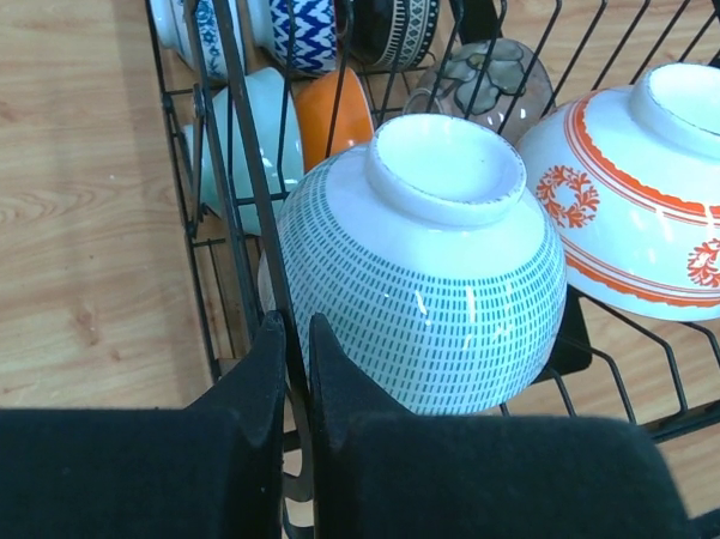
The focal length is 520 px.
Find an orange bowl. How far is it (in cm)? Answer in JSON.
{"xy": [316, 98], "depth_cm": 34.2}
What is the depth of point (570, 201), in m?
0.195
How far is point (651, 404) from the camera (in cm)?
47.2
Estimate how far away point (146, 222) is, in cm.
40.7
